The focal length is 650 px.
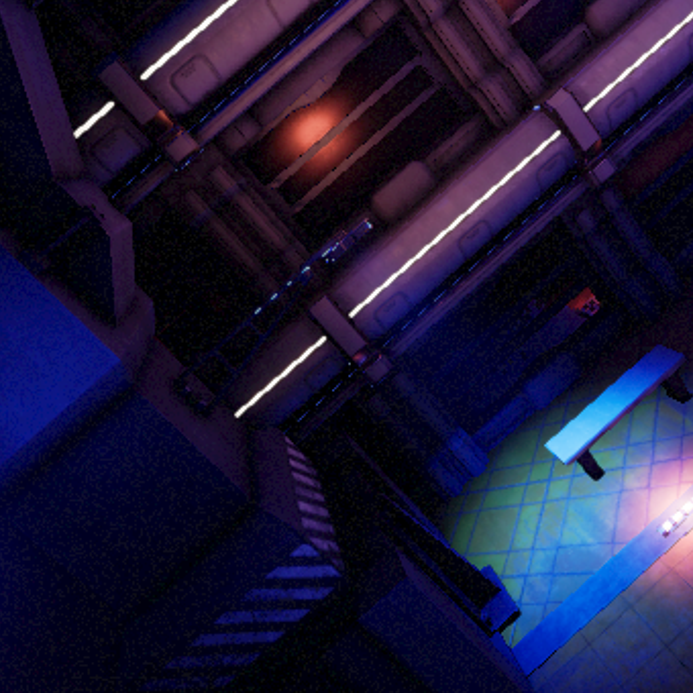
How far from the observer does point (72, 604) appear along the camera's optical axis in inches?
354

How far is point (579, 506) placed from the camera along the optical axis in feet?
33.6

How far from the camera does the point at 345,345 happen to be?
10.5m

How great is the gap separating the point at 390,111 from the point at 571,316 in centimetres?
531

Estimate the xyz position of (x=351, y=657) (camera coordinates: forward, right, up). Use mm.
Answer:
(7668, 68, -3430)

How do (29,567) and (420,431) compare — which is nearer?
(29,567)

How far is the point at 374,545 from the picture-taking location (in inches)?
333

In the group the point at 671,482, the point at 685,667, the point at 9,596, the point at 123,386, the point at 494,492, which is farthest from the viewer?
the point at 494,492

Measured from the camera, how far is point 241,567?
764 centimetres

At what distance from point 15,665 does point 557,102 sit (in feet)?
34.3

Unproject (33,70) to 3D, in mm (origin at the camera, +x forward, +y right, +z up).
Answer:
(6890, -3397, 3022)

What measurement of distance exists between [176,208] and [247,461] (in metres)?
4.30

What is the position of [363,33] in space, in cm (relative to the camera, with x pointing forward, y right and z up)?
(1037, 30, 521)

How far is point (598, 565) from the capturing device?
926 cm

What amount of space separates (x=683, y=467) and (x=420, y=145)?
6.57m

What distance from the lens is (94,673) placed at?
847 centimetres

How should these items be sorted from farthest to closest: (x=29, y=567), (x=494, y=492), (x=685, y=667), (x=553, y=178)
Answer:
(x=494, y=492) > (x=553, y=178) > (x=29, y=567) > (x=685, y=667)

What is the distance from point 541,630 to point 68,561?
240 inches

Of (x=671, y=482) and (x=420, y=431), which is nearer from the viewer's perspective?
(x=671, y=482)

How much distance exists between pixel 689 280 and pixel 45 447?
11.4 meters

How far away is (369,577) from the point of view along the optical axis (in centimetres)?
776

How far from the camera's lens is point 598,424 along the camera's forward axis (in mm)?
10122

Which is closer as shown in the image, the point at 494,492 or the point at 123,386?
the point at 123,386
